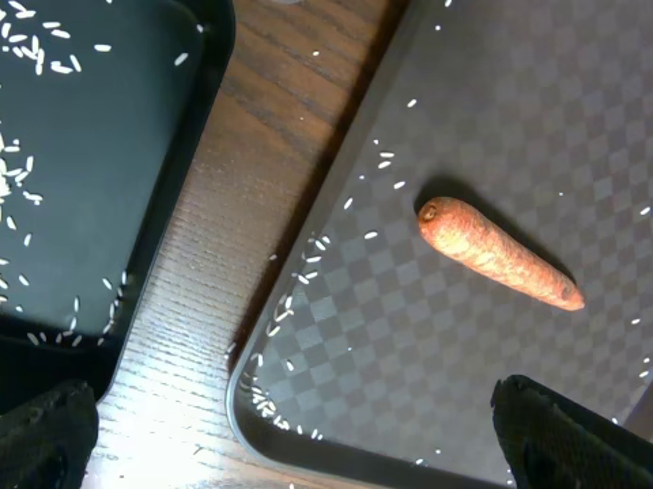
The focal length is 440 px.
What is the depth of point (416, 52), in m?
0.206
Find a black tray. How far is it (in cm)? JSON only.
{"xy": [105, 121], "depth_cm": 18.6}
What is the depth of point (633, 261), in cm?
27.1
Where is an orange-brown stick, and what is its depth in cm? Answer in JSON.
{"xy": [459, 231], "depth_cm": 21.1}
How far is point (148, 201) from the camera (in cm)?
19.9
